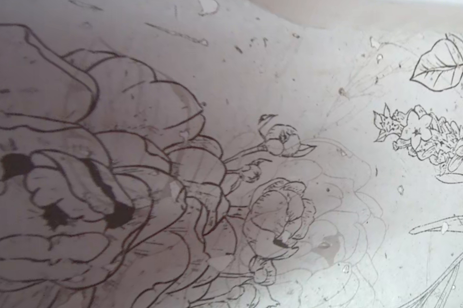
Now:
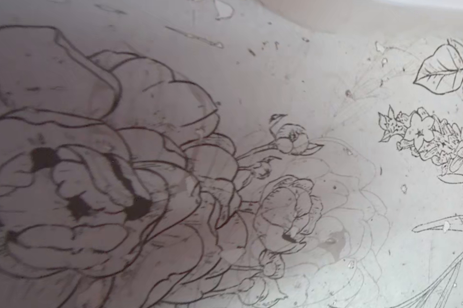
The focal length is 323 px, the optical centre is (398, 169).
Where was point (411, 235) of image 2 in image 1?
[408, 237]
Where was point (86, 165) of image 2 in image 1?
[63, 171]
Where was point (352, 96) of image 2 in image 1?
[345, 95]
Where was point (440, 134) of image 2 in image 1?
[438, 133]
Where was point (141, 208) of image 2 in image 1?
[123, 215]
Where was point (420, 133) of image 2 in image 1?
[417, 131]
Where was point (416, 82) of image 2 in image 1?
[413, 79]
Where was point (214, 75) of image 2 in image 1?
[198, 74]
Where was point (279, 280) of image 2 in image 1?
[271, 287]
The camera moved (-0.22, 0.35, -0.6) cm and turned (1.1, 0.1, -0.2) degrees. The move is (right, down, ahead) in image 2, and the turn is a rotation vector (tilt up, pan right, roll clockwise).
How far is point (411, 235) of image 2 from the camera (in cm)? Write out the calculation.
In image 1: (408, 237)
Lens distortion: small
With the camera's turn undone = (408, 237) rotated by (-1.1, -0.1, 0.2) degrees = (407, 244)
Disparity in y = 244 - 235 = 9 px, too small to triangulate
Depth ~ 17.8 cm
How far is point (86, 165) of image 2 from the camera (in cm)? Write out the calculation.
In image 1: (63, 171)
Lens distortion: small
With the camera's turn undone = (63, 171) rotated by (-1.1, -0.1, 0.2) degrees = (62, 176)
Disparity in x = 62 - 86 = -24 px
Pixels from centre = 62 - 398 = -336 px
Depth = (focal length * move right - pixels from centre * move ahead) / disparity = (323 * (-0.22) - (-336) * (-0.6)) / (-24) = (-71.06 - 201.6) / (-24) = -272.66 / (-24) = 11.4 cm
